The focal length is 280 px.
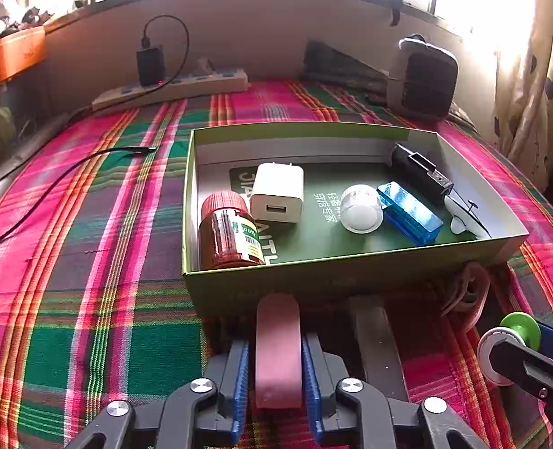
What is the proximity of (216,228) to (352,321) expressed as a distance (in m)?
0.081

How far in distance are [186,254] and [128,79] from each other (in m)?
0.499

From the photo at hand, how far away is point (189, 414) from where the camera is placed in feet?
0.193

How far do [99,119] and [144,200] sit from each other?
27.1 centimetres

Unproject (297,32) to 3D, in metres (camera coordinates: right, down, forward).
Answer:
(0.041, -0.370, 0.433)

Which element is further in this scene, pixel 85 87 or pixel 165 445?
pixel 85 87

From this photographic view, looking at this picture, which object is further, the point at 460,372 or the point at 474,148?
the point at 474,148

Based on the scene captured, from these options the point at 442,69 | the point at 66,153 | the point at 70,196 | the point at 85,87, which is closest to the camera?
the point at 70,196

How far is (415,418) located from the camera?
58mm

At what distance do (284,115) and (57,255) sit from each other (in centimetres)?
28.1

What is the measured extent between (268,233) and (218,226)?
4.6 centimetres

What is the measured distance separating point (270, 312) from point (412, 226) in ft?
0.391

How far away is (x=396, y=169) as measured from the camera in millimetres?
233

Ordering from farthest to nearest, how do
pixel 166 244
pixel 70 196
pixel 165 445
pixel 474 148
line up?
pixel 474 148 > pixel 70 196 > pixel 166 244 > pixel 165 445

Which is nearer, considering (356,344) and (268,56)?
(356,344)

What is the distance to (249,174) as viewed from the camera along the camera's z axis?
218 millimetres

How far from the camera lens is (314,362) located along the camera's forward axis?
0.086 m

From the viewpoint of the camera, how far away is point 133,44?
384mm

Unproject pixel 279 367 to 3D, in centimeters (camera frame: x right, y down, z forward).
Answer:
(0.1, 5.3, 9.3)

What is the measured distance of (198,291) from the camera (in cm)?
11.0

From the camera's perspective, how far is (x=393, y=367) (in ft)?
0.346

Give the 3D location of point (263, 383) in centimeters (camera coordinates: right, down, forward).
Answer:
(-0.4, 5.8, 8.8)

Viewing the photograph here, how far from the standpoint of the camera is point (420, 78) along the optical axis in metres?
0.332
